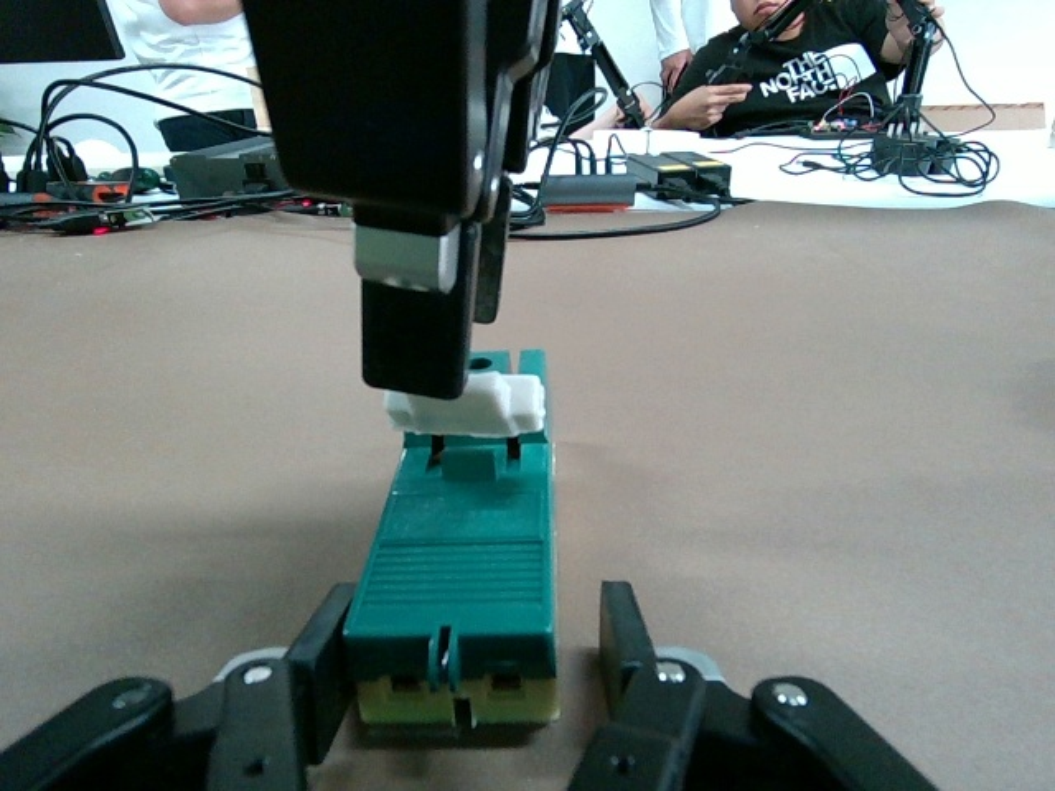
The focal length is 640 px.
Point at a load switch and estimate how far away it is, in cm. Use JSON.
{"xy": [460, 577], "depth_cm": 13.9}
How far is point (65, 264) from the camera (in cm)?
49.4
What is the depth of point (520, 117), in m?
0.16
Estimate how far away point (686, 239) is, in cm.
50.6
